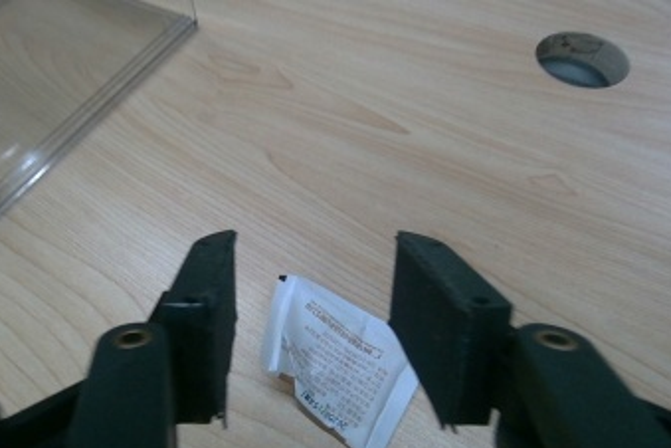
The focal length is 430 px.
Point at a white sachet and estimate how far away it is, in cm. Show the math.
Pixel: (333, 347)
Edge pixels: (273, 303), (401, 415)
Span in pixels = sqrt((401 - 273)**2 + (415 - 303)**2) = 170 px
Actual span ~ 6.3 cm
Depth = focal length * actual span / span in pixels = 430 * 6.3 / 170 = 15.9 cm
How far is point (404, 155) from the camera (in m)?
0.221
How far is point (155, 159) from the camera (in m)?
0.230
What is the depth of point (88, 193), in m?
0.221
